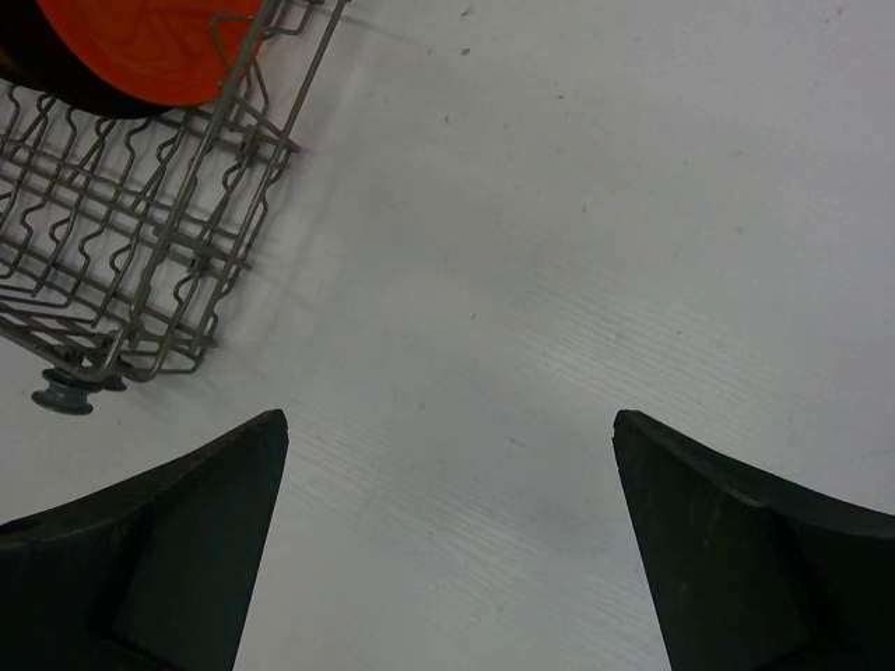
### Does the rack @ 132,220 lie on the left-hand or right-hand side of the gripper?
Left, no doubt.

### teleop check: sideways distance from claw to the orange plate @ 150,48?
183 millimetres to the left, roughly.

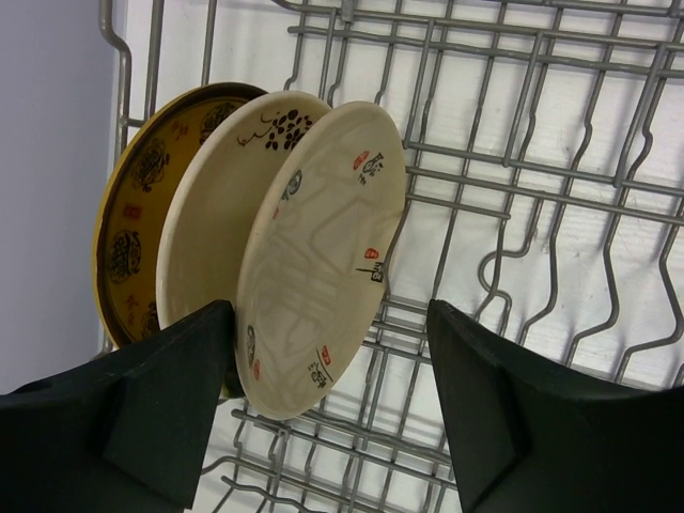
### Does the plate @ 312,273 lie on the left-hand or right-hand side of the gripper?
Left, no doubt.

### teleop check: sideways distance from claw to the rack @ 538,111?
113 millimetres to the right, roughly.

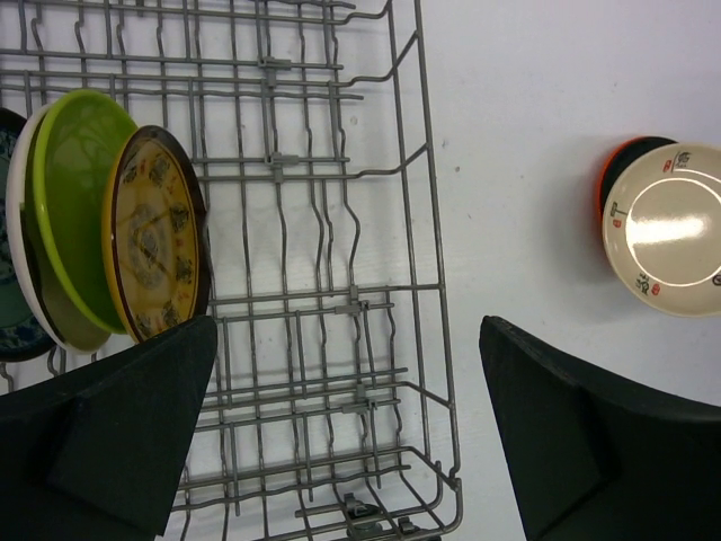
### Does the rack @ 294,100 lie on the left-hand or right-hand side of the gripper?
Left, no doubt.

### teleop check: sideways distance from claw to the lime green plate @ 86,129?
155 millimetres to the left, roughly.

